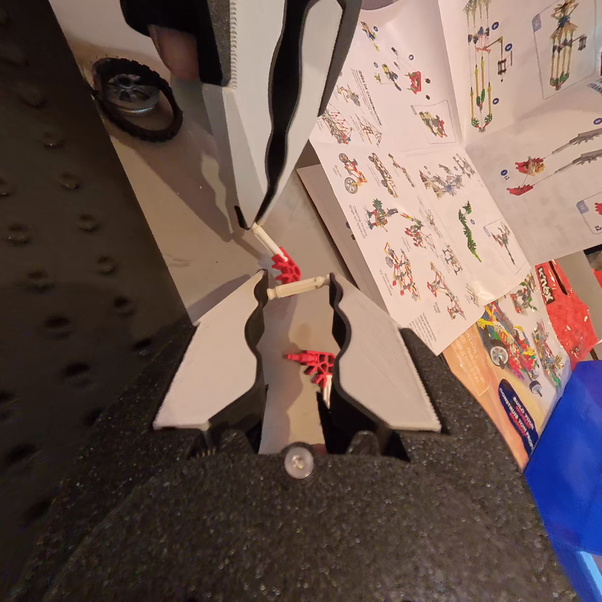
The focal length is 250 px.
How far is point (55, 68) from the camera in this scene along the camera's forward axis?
0.129m

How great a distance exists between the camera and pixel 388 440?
65 millimetres

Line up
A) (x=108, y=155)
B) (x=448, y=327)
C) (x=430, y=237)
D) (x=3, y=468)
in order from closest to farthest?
(x=3, y=468)
(x=108, y=155)
(x=448, y=327)
(x=430, y=237)

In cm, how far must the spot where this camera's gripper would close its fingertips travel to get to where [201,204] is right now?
8.3

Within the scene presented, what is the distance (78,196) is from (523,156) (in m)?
0.443

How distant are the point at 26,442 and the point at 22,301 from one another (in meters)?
0.054

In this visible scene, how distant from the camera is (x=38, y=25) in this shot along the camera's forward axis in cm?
13.0

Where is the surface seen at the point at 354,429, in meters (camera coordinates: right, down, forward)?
(0.015, 0.037, 0.073)

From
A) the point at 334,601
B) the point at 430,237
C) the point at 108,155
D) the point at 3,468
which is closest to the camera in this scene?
the point at 334,601

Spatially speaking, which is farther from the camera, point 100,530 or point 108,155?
point 108,155

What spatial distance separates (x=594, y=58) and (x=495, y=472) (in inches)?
18.55

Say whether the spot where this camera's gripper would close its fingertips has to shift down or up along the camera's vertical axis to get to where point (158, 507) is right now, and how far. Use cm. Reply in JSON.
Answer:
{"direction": "down", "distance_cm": 5.2}

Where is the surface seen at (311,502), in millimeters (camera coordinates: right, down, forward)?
(2, 37, 46)

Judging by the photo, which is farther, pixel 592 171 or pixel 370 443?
pixel 592 171

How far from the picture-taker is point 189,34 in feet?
0.297

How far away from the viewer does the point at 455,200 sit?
0.288m

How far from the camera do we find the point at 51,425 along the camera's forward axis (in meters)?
0.098

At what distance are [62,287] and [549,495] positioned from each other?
0.376 metres

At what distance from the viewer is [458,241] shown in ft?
0.890

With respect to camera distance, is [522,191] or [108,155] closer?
[108,155]

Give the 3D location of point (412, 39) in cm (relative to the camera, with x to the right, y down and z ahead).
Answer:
(14.1, -33.2, 32.1)

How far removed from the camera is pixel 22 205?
0.358 feet

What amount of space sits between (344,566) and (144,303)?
124mm

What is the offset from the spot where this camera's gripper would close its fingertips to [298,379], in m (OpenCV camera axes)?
(-0.002, 0.068, 0.016)

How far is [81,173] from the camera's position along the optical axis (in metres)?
0.123

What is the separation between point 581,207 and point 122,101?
1.464 ft

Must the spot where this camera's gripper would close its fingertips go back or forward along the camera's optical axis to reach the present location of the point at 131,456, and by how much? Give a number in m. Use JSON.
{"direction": "back", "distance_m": 0.097}
